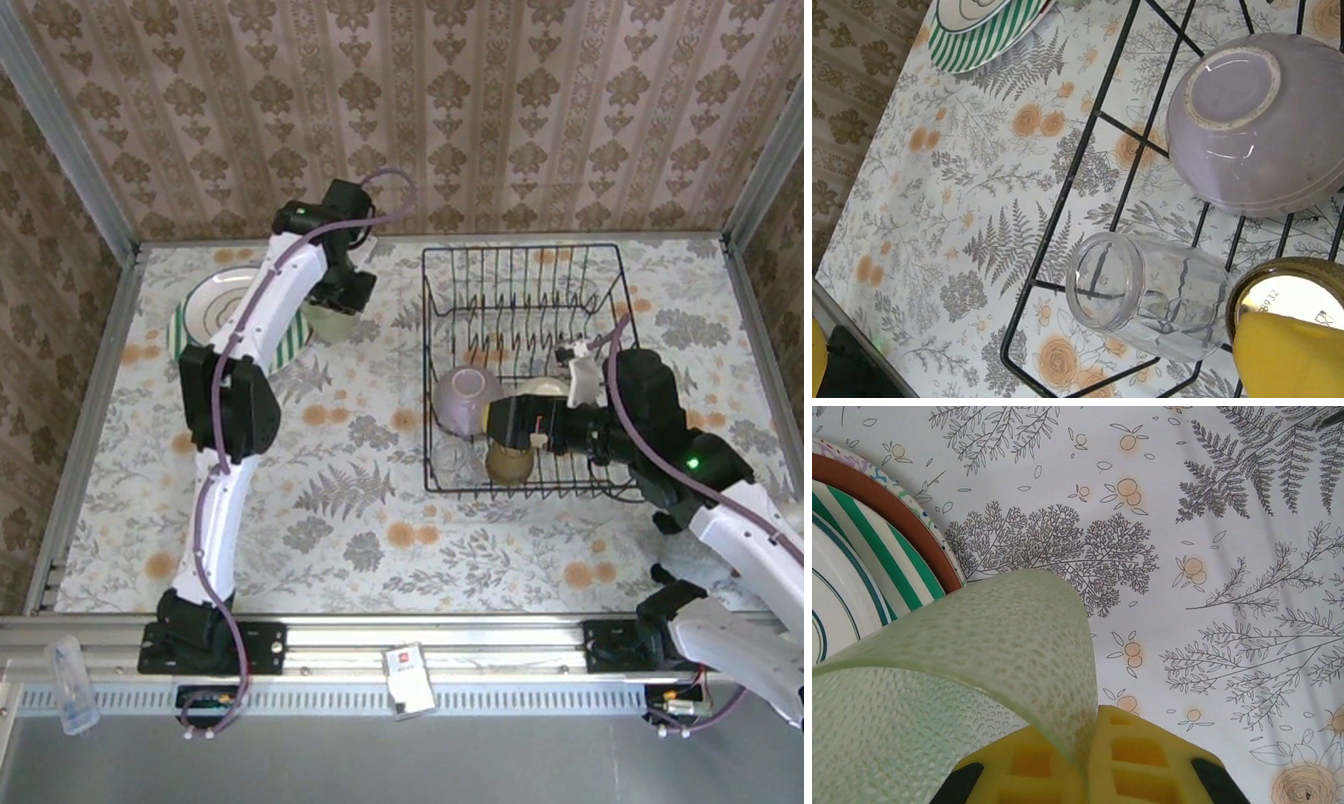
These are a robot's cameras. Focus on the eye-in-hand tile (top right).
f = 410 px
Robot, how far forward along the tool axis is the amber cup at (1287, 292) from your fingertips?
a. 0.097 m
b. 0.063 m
b. 0.063 m
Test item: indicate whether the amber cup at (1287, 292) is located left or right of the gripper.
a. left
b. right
b. right
